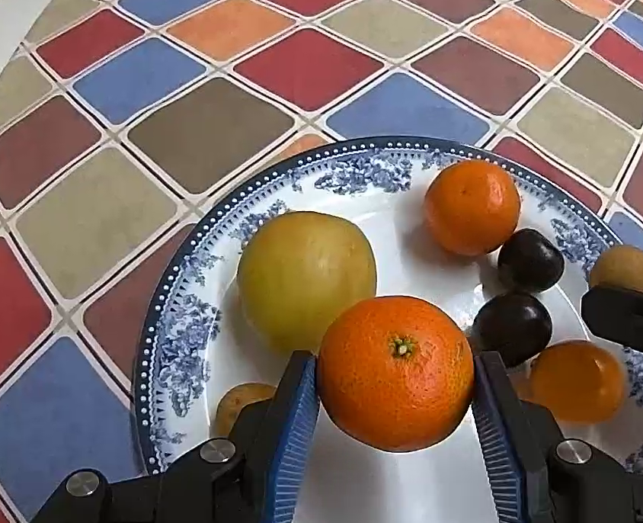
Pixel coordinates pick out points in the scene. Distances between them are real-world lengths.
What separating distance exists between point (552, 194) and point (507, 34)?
17.0 centimetres

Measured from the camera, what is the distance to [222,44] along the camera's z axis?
0.272 metres

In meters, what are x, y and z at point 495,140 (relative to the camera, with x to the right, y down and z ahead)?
(0.093, -0.066, 0.235)

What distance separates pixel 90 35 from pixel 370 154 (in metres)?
0.236

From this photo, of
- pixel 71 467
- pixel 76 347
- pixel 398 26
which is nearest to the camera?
pixel 71 467

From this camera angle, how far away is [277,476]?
0.076 meters

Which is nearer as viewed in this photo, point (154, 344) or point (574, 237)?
point (154, 344)

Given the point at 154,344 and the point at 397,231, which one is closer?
the point at 154,344

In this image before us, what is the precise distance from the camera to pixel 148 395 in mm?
150

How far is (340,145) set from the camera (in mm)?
208

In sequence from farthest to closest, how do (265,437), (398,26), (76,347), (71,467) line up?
(398,26), (76,347), (71,467), (265,437)

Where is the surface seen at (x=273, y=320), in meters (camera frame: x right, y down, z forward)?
(-0.015, 0.018, 0.143)

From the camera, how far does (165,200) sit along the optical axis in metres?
0.208

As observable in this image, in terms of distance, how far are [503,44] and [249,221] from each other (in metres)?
0.229

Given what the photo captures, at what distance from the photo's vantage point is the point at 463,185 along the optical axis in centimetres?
17.3

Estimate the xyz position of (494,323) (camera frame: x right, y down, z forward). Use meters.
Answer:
(0.061, 0.023, 0.158)

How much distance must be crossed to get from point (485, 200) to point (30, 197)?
0.718ft

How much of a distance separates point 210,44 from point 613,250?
257mm

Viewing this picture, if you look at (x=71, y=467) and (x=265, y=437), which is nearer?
(x=265, y=437)

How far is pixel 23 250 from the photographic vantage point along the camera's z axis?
7.56 inches

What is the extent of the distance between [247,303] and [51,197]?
0.137 m

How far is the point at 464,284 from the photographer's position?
7.32 inches

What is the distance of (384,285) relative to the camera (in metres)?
0.184
